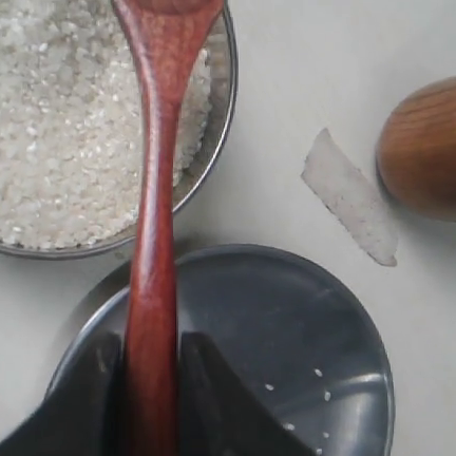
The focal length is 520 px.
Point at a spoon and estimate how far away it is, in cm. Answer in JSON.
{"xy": [155, 158], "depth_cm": 11.9}
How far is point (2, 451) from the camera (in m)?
0.07
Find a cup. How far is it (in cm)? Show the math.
Pixel: (440, 143)
Opposite edges: (434, 82), (434, 217)
Size in pixels = 217 − 82 = 135 px
Real size ≈ 6.9 cm
Distance = focal length × real size / size in pixels = 520 × 6.9 / 135 = 26.6 cm
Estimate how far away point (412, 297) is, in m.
0.32
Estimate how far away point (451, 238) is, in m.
0.32
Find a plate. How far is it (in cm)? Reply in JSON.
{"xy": [271, 318], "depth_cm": 28.4}
